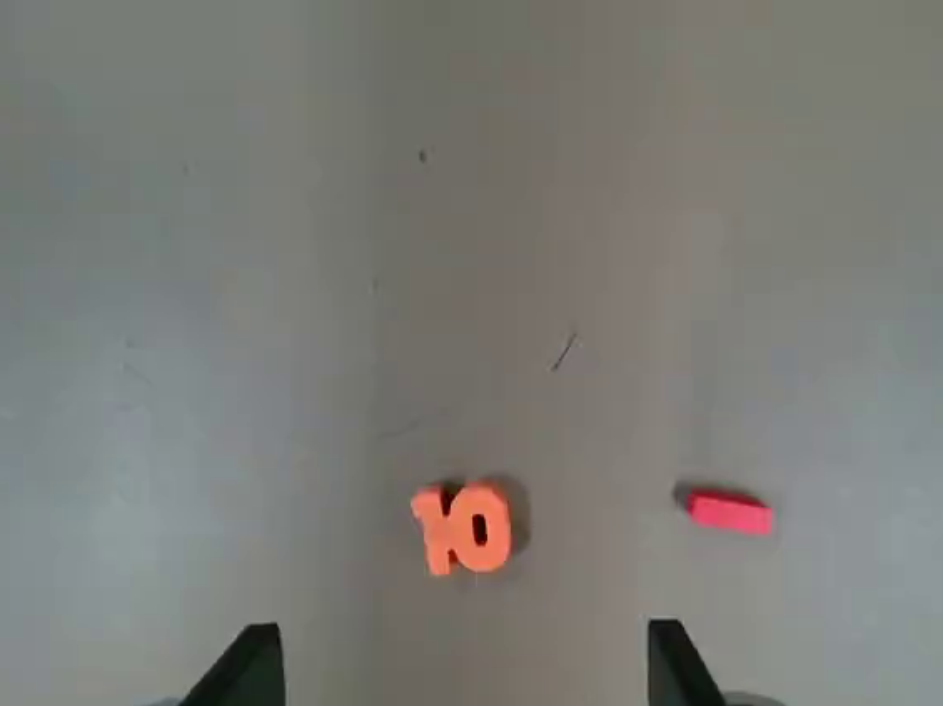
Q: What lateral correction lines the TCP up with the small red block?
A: 93 mm right
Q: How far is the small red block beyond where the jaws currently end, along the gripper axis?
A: 109 mm
